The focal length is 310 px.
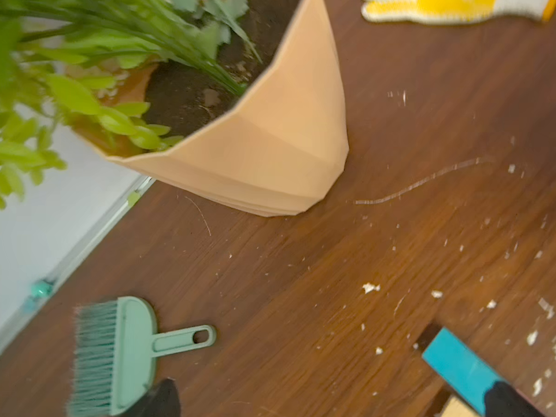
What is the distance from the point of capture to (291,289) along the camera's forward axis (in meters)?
0.319

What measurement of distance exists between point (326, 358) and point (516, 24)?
0.368 m

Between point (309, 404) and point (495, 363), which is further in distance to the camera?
point (309, 404)

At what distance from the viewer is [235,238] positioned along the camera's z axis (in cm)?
36.7

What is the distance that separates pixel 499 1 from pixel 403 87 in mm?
129

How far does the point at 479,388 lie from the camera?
0.704 ft

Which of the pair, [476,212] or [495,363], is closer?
[495,363]

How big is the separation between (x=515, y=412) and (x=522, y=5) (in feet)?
1.220

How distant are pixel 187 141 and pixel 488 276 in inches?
9.92

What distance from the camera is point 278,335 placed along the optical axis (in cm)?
31.3

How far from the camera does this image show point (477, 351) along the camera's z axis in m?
0.233

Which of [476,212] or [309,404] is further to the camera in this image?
[309,404]

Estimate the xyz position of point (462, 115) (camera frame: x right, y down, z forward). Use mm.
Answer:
(185, -87, 286)

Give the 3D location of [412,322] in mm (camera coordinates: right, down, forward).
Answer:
(119, 94, 260)

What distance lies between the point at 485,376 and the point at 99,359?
404 millimetres

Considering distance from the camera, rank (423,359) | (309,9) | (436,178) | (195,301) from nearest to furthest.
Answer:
(309,9) → (423,359) → (436,178) → (195,301)

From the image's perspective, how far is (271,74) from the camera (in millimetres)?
174

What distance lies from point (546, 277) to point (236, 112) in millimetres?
265

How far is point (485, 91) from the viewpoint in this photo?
11.10 inches

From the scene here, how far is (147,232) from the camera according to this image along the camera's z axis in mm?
436

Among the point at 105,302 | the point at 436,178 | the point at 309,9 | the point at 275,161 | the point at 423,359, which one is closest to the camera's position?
the point at 309,9

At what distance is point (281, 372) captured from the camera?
11.88 inches

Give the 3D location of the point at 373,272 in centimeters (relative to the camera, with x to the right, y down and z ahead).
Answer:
(9.2, 5.7, 28.6)
